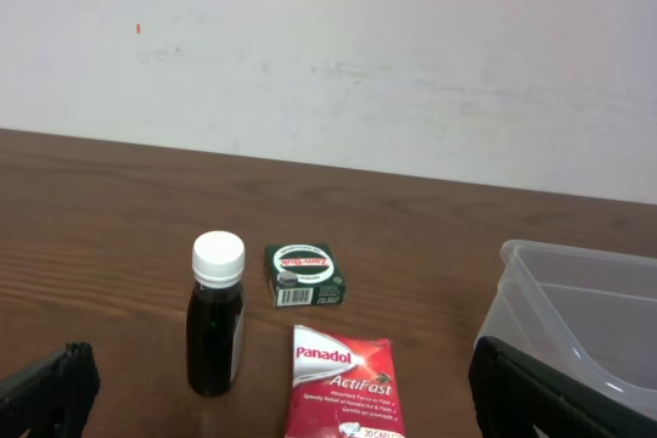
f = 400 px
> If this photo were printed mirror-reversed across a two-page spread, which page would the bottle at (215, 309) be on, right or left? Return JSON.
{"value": "right"}
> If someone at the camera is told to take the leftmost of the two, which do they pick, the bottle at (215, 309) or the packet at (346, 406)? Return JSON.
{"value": "the bottle"}
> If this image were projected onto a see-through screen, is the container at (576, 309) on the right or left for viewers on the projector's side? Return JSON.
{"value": "right"}
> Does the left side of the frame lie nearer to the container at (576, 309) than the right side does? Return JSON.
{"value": "no"}
